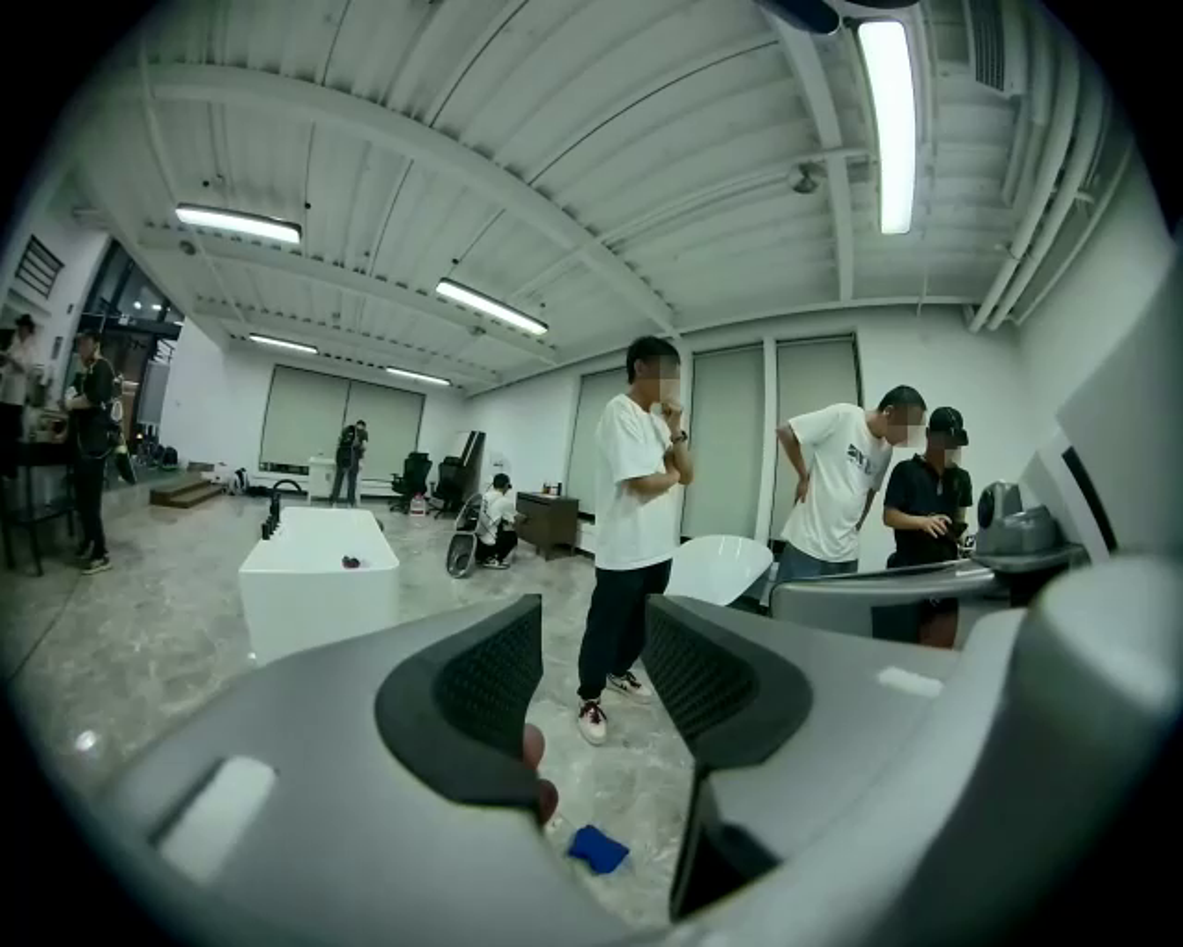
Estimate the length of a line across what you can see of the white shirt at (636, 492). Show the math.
Real size ~ 57.5 cm
Edge pixels: (636, 405), (636, 568)
Size in the image = 568 - 405 = 163 px
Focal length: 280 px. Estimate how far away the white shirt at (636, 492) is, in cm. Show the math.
Depth = focal length * real size / size in the image = 280 * 57.5 / 163 = 98.8 cm
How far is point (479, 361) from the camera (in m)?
4.500
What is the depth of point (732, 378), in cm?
260.4
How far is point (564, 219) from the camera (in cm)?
151.9
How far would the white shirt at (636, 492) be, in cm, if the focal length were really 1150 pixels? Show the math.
Depth = focal length * real size / size in the image = 1150 * 57.5 / 163 = 405.7 cm
